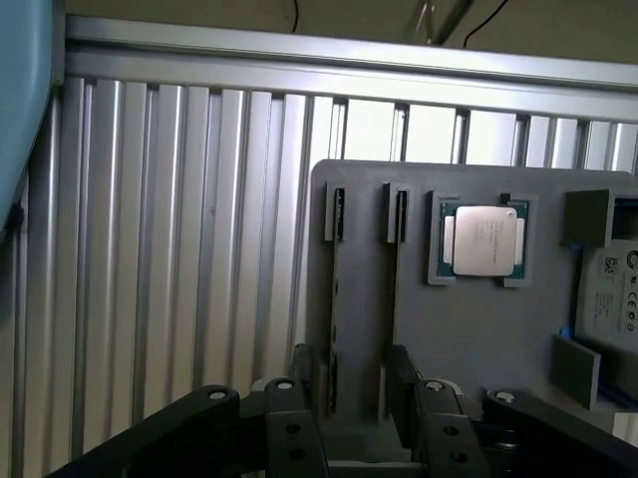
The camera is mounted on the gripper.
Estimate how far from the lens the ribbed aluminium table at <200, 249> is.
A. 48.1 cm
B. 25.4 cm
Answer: B
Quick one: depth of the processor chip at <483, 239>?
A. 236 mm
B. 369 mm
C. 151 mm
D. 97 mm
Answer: A
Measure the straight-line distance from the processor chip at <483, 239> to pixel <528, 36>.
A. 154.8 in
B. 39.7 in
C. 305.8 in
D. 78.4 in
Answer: B
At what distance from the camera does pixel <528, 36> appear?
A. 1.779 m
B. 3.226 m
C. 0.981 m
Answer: C
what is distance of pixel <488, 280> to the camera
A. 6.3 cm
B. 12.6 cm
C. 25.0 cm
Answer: C
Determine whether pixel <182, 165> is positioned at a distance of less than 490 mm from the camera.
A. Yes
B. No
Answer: A
